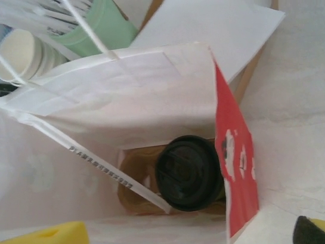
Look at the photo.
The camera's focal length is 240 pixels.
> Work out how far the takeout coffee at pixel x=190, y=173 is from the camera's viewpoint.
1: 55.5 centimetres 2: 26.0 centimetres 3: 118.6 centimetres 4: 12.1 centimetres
2
